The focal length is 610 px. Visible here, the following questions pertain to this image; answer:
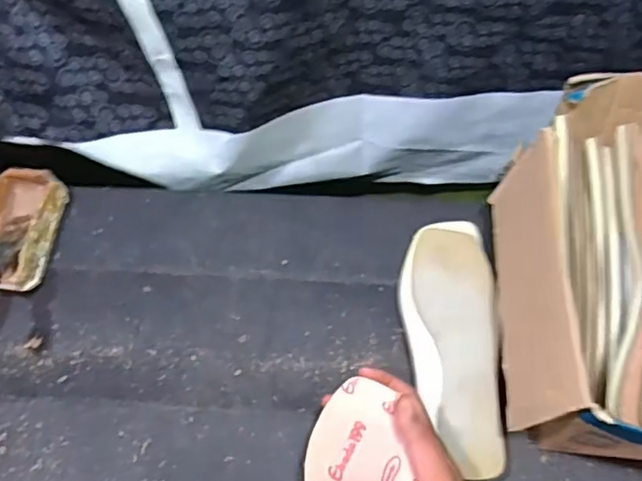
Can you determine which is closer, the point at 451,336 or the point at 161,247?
the point at 451,336

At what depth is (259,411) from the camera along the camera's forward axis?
59.9cm

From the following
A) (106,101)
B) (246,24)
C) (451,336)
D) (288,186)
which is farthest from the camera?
(288,186)

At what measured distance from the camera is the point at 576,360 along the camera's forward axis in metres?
0.419

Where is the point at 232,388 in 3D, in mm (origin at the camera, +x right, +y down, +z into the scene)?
(-89, 151, 623)

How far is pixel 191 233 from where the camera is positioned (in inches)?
26.60

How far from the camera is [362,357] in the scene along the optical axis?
0.638m

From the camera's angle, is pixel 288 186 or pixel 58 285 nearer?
pixel 58 285

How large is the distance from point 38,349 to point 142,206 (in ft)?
0.623

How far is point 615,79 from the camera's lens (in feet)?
1.780

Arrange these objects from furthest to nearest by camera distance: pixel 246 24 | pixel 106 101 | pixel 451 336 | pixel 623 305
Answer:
1. pixel 106 101
2. pixel 246 24
3. pixel 451 336
4. pixel 623 305

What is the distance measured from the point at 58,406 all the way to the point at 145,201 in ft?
0.766

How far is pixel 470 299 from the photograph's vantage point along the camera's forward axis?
596 millimetres

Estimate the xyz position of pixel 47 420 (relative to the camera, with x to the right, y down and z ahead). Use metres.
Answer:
(-0.269, 0.177, 0.607)

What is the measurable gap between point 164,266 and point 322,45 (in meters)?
0.306

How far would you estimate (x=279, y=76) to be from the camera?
2.326 feet

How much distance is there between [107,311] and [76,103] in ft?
0.869

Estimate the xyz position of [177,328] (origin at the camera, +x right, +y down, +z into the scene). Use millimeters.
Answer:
(-155, 95, 662)

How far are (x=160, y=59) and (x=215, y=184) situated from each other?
21.1 centimetres

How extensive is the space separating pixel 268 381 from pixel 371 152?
40.3 centimetres

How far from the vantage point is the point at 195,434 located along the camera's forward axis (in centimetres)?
58.7

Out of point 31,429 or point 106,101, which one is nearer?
point 31,429

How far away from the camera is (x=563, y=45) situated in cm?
71.6
